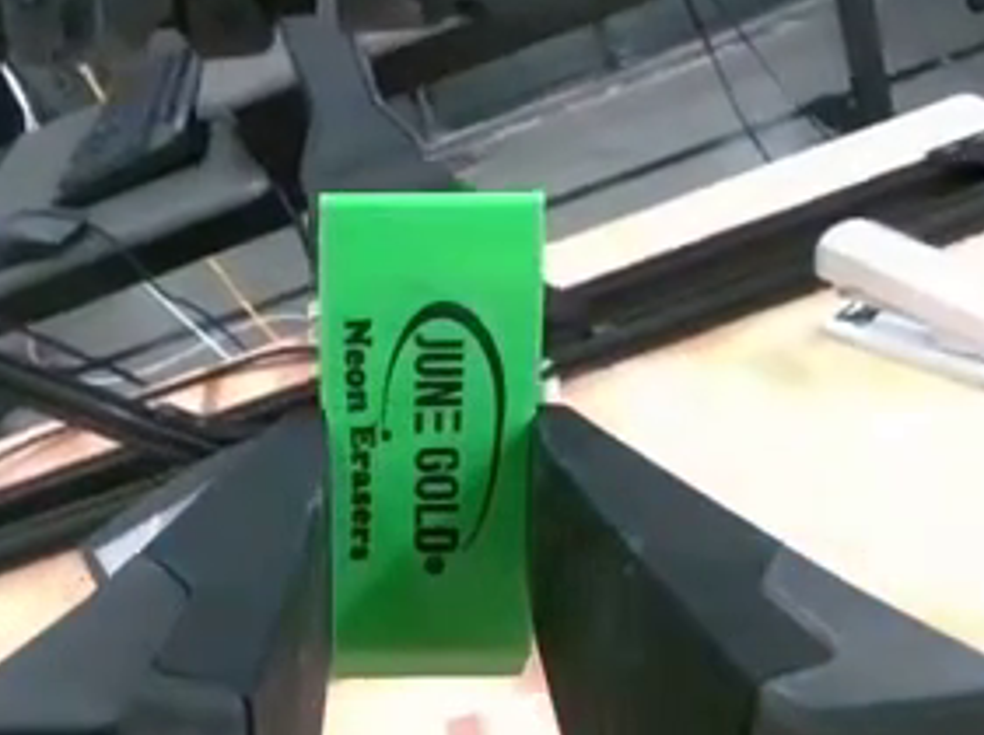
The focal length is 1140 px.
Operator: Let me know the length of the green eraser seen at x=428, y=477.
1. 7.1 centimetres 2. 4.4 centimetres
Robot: 2
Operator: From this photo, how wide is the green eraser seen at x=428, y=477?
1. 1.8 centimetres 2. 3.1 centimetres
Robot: 1
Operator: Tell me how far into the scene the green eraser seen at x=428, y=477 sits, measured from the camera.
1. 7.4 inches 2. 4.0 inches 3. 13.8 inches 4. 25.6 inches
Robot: 2
